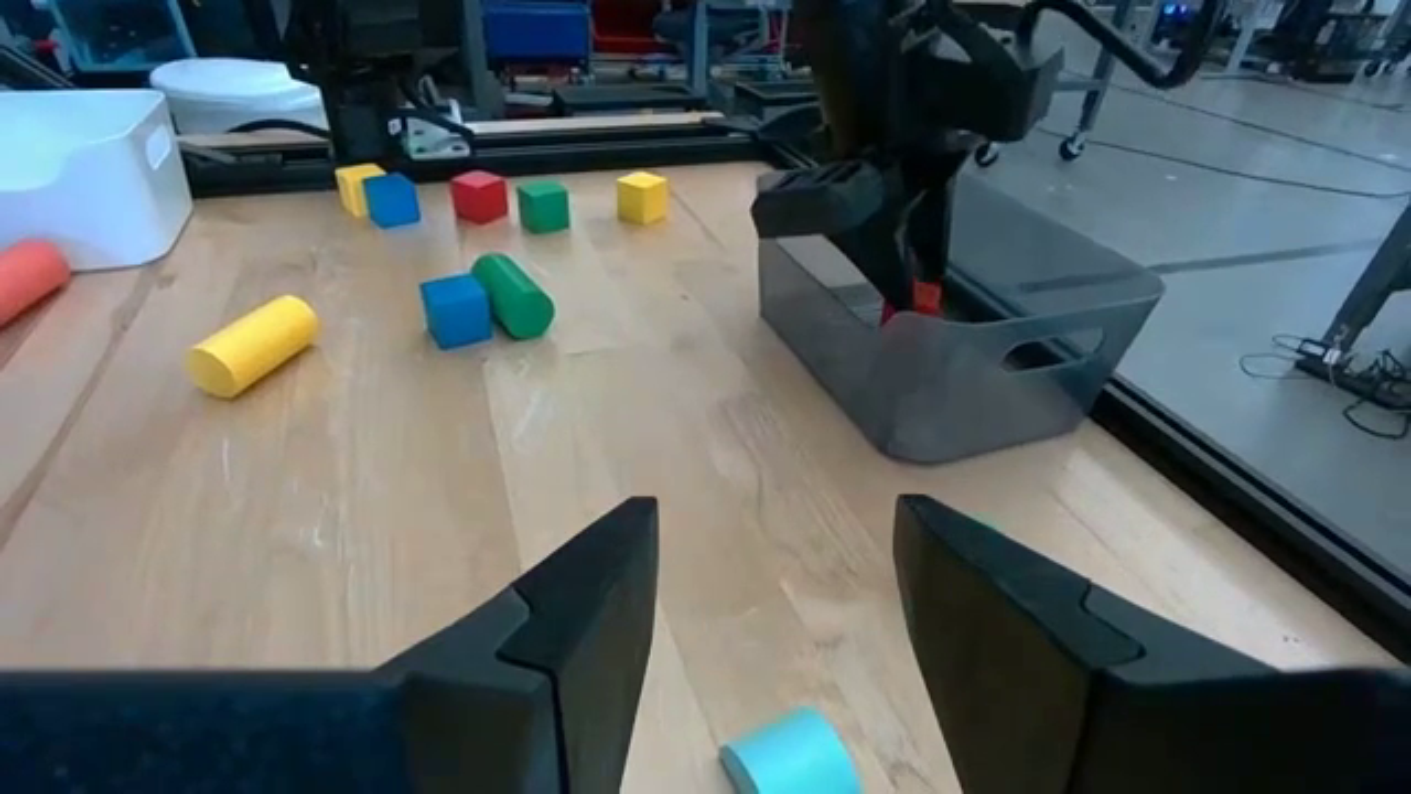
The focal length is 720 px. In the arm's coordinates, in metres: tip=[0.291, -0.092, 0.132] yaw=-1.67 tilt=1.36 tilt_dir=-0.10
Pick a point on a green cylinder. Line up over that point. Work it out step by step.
Green cylinder: pixel (512, 292)
Going straight down, the gripper lands: below the picture
Gap right in the picture ≈ -0.123 m
Gap up in the picture ≈ 0.294 m
Picture right, in the arm's axes = (cos(yaw), sin(yaw)) = (cos(-1.67), sin(-1.67)) = (-0.099, -0.995)
Picture up, in the arm's axes = (-sin(yaw), cos(yaw)) = (0.995, -0.099)
Move = gap right × picture right + gap up × picture up = -0.123 × (-0.099, -0.995) + 0.294 × (0.995, -0.099) = (0.305, 0.093) m
New position = tip + move = (0.291, -0.092) + (0.305, 0.093) = (0.596, 0.001) m
Length of the move = √(0.305² + 0.093²) = 0.319 m
Lined up before moving (within 0.02 m)? 0.319 ≥ 0.02, so no
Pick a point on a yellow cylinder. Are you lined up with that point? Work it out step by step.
Yellow cylinder: pixel (254, 347)
Going straight down, the gripper lands: below the picture
Gap right in the picture ≈ -0.239 m
Gap up in the picture ≈ 0.232 m
Picture right, in the arm's axes = (cos(yaw), sin(yaw)) = (cos(-1.67), sin(-1.67)) = (-0.099, -0.995)
Picture up, in the arm's axes = (-sin(yaw), cos(yaw)) = (0.995, -0.099)
Move = gap right × picture right + gap up × picture up = -0.239 × (-0.099, -0.995) + 0.232 × (0.995, -0.099) = (0.255, 0.215) m
New position = tip + move = (0.291, -0.092) + (0.255, 0.215) = (0.546, 0.123) m
Length of the move = √(0.255² + 0.215²) = 0.334 m
Lined up (within 0.02 m)? 0.334 ≥ 0.02, so no
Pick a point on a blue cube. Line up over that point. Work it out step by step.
Blue cube: pixel (457, 312)
Going straight down, the gripper lands: below the picture
Gap right in the picture ≈ -0.150 m
Gap up in the picture ≈ 0.277 m
Picture right, in the arm's axes = (cos(yaw), sin(yaw)) = (cos(-1.67), sin(-1.67)) = (-0.099, -0.995)
Picture up, in the arm's axes = (-sin(yaw), cos(yaw)) = (0.995, -0.099)
Move = gap right × picture right + gap up × picture up = -0.150 × (-0.099, -0.995) + 0.277 × (0.995, -0.099) = (0.290, 0.122) m
New position = tip + move = (0.291, -0.092) + (0.290, 0.122) = (0.581, 0.030) m
Length of the move = √(0.290² + 0.122²) = 0.315 m
Lined up before moving (within 0.02 m)? 0.315 ≥ 0.02, so no
